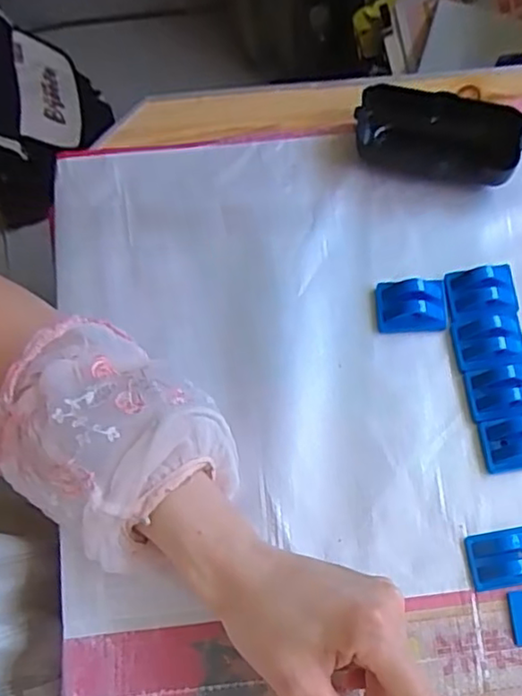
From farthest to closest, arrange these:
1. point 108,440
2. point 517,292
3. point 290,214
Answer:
1. point 290,214
2. point 517,292
3. point 108,440

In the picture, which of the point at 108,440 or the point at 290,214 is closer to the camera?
the point at 108,440

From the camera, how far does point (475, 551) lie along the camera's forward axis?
0.337m

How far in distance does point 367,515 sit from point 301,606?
10.3cm

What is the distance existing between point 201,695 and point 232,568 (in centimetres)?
9.3

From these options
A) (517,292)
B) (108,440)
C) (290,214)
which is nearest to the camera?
(108,440)

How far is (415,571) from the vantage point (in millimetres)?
340

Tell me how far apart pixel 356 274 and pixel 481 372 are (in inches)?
4.16

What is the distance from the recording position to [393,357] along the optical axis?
0.409m

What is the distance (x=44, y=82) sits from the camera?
1.500 metres

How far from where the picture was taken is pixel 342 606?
0.263 meters

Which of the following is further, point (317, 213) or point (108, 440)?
point (317, 213)

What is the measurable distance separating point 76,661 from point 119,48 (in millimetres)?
1718

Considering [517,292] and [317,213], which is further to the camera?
[317,213]

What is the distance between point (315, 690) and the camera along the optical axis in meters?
0.256

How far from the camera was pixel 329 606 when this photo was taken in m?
0.266

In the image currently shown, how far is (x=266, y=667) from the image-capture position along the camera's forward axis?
268 millimetres

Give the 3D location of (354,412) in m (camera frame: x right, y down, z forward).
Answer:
(0.060, 0.043, 0.388)

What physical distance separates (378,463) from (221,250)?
0.178 metres

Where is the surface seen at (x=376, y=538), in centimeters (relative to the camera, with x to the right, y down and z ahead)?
(7.0, 11.5, 35.2)

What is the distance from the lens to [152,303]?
441 millimetres

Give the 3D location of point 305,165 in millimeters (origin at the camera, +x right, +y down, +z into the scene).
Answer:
(35, -117, 479)

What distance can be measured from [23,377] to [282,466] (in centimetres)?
14.8
